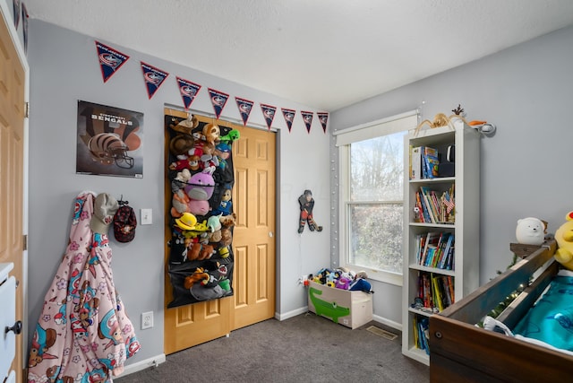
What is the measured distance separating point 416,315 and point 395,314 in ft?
1.49

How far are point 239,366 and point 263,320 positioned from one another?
0.82 m

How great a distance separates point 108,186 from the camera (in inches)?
78.0

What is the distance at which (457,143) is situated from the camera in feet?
6.73

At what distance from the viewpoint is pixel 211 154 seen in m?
2.40

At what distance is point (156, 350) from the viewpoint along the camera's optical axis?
7.10 ft

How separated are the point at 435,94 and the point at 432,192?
0.89 m

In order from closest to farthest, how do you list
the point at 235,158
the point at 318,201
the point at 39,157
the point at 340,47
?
1. the point at 39,157
2. the point at 340,47
3. the point at 235,158
4. the point at 318,201

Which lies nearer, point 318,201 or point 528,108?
point 528,108

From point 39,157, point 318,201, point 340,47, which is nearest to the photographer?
point 39,157

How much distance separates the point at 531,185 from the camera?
200 cm

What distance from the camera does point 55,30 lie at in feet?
5.96

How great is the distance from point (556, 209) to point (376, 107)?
1.70 metres

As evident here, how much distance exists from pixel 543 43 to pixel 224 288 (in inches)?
118

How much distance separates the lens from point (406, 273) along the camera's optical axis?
7.70 ft

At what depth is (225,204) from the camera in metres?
2.50

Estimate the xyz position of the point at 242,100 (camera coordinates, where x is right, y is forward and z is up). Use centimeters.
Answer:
(-42, 271, 87)

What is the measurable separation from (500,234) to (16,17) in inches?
129

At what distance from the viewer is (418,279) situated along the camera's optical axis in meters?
2.40

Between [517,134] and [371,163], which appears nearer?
[517,134]

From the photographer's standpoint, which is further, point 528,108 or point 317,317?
point 317,317

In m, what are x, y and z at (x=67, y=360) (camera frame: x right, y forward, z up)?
(-1.30, 1.70, -1.00)

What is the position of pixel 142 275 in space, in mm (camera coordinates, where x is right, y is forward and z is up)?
(-1067, 2123, -625)
